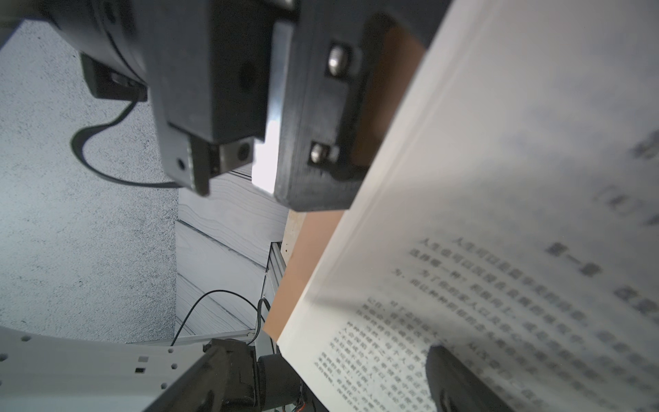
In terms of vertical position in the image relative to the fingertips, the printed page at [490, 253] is further up.
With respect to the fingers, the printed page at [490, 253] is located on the right.
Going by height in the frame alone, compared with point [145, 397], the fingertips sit higher.
